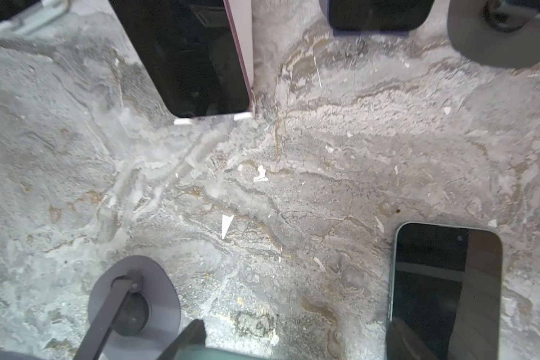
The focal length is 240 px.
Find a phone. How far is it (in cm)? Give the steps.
Pixel: (444, 298)
Opposite edges: (388, 314), (498, 319)
Apparent span = sqrt((498 - 388)**2 + (319 - 314)**2) = 110 px
Physical span ~ 7.3 cm
Distance from the camera = focal length * physical span / apparent span = 240 * 7.3 / 110 = 15.9 cm
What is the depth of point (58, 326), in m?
0.217
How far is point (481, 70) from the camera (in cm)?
18.8
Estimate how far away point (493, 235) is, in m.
0.167
